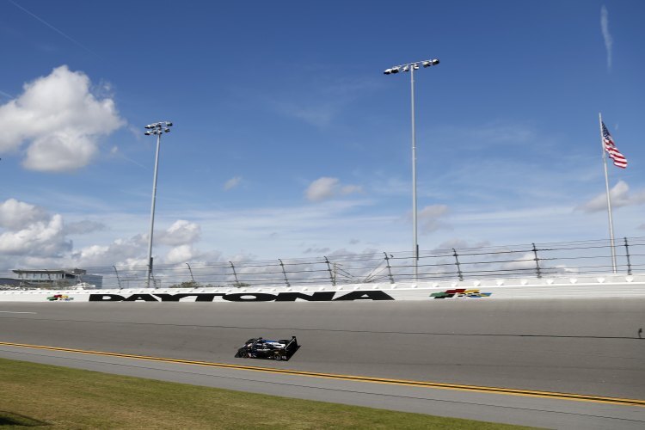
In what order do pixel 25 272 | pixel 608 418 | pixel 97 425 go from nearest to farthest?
pixel 97 425 < pixel 608 418 < pixel 25 272

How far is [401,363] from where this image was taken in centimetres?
1277

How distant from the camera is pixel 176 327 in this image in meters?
19.0

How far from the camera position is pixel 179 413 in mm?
7547

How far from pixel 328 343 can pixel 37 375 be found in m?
7.65

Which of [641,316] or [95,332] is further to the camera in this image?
[95,332]

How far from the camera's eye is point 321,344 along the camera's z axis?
14844mm

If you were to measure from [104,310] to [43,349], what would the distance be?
6.59 metres

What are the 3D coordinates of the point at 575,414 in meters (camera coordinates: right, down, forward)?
(4.32, 3.39, 8.39)

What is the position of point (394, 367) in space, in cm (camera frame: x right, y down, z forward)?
(184, 392, 1262)

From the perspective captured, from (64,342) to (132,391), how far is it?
12101mm

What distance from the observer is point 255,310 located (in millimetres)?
19406

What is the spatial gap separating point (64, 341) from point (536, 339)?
17.1 metres

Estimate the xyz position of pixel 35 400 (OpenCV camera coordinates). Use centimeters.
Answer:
(-432, 279, 741)

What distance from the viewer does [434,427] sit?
23.8ft

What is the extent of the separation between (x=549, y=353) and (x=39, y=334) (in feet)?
64.8

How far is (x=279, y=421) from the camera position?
743cm

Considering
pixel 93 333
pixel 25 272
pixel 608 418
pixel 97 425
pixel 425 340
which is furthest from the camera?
pixel 25 272

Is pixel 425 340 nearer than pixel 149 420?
No

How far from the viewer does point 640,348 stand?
36.5ft

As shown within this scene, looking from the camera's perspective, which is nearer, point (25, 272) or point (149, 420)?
point (149, 420)

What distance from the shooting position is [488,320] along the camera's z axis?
45.9 ft

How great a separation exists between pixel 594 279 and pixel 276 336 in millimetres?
10159
